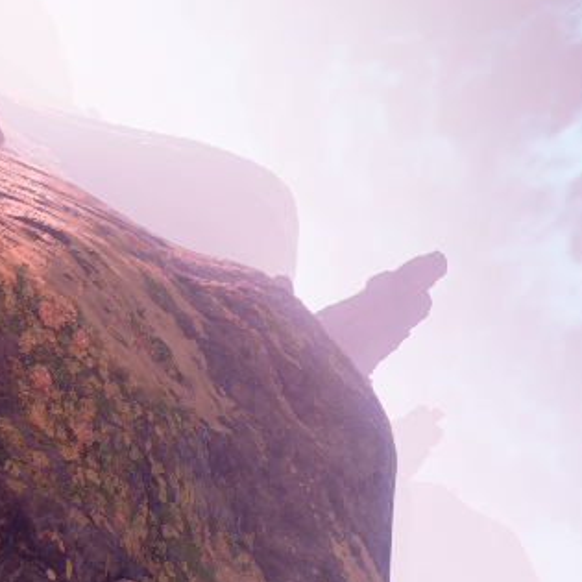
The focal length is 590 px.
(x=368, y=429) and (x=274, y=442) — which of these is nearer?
(x=274, y=442)

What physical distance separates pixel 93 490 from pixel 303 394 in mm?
33447

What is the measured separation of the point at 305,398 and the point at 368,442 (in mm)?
9317

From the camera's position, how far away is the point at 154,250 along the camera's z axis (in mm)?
65029

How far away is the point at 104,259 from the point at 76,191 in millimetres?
32844

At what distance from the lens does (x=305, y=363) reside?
62.4m

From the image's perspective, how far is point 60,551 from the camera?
22.7m

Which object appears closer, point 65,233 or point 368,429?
point 65,233

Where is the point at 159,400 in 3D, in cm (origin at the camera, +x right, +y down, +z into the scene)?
(-716, 637, 3533)

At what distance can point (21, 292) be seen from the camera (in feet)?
94.4

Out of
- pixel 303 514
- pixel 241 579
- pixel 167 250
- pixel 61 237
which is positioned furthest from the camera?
pixel 167 250

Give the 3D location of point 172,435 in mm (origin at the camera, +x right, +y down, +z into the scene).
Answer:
(-6398, 8285, 34770)

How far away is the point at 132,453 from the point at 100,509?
15.2 feet

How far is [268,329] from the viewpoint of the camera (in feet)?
197

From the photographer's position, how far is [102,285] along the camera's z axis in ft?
128

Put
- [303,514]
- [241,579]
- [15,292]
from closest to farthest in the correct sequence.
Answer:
[15,292]
[241,579]
[303,514]

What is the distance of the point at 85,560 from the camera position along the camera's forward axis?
23606 millimetres

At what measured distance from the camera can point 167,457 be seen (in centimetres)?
3316

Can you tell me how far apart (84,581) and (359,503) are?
36.2 m

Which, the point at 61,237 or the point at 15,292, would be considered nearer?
the point at 15,292

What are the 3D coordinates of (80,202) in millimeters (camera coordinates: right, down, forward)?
(-20041, -8394, 64077)

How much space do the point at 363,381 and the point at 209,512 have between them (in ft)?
128

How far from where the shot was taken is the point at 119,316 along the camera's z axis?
38.7 meters
